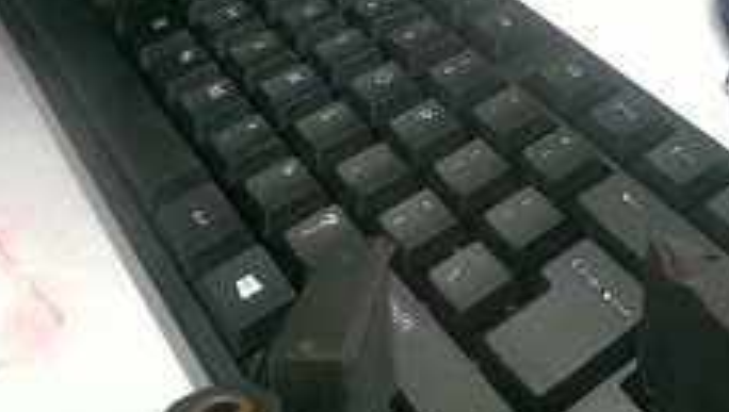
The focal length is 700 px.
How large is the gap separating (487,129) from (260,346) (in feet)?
0.244

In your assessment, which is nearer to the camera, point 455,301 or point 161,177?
point 455,301

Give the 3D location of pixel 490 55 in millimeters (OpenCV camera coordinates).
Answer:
(35, -41, 192)

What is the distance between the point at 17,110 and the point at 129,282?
0.082m

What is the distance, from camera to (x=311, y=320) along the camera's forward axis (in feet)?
0.263

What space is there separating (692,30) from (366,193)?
0.448 ft

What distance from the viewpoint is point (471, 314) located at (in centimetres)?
13.8

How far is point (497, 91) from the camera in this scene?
7.16 inches

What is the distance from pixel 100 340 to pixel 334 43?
0.097m

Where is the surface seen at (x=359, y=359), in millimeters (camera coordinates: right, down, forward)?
(0, 17, 76)

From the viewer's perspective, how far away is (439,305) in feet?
0.466

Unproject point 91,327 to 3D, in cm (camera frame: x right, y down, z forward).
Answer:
(-6.3, 2.9, 17.1)

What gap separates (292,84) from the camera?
0.188 metres

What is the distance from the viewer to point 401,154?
172 millimetres

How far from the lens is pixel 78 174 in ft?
0.676

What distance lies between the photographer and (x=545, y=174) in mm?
157

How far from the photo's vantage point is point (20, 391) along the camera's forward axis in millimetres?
162

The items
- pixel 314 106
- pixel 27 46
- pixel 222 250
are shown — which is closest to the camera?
pixel 222 250

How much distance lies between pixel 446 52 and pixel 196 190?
0.247ft

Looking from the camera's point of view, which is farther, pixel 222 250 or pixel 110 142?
pixel 110 142

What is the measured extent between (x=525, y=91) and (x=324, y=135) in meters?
0.054

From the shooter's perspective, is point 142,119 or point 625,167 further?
point 142,119

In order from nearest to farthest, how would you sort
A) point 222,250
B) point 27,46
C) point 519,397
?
point 519,397 < point 222,250 < point 27,46
